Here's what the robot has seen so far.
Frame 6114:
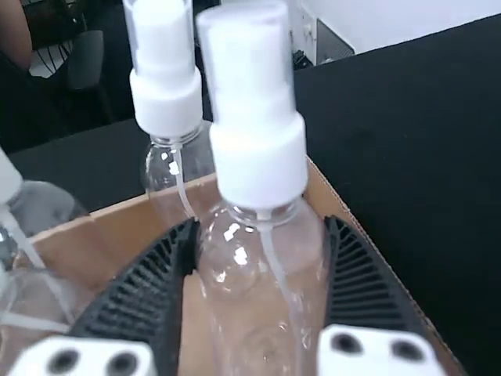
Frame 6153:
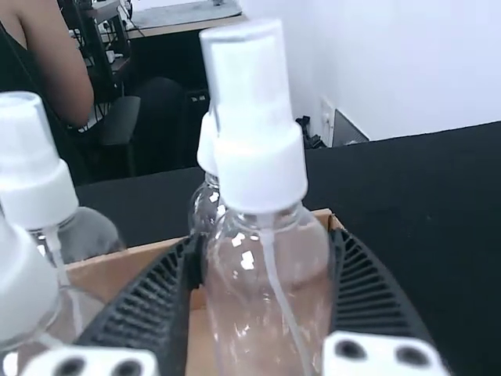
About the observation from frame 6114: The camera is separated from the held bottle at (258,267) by 11.0 cm.
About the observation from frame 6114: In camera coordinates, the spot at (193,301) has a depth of 19.8 cm.
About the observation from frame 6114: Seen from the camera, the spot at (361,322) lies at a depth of 8.6 cm.
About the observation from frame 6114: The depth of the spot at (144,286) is 10.0 cm.
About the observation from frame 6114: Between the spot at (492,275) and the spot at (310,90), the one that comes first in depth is the spot at (492,275).
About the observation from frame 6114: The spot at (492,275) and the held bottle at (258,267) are 13.4 cm apart.
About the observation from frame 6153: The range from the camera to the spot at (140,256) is 19.1 cm.
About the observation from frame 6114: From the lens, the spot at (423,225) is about 20.0 cm away.
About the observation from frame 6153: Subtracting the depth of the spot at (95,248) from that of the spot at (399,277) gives 8.5 cm.
